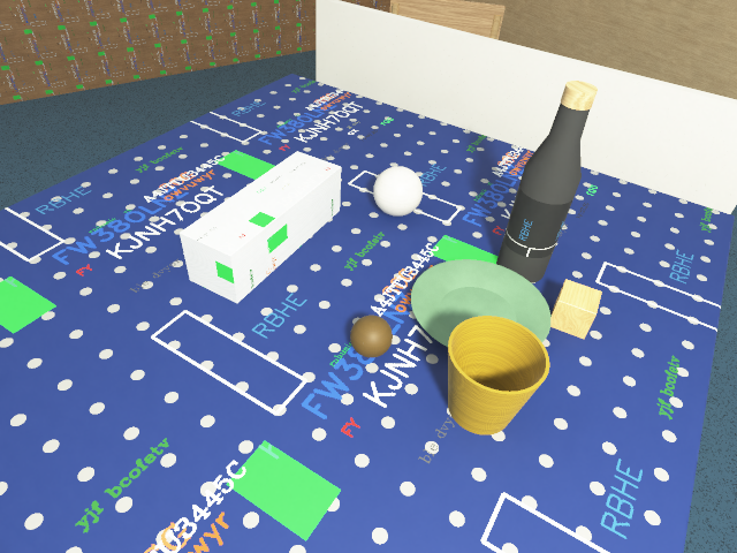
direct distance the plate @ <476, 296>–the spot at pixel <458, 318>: 4.4 centimetres
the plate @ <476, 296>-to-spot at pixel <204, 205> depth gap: 10.6 centimetres
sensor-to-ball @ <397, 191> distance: 68.0 centimetres
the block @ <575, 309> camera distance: 55.9 centimetres
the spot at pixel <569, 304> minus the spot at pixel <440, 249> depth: -12.0 centimetres
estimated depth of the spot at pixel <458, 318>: 58.4 centimetres
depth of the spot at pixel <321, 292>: 60.7 centimetres
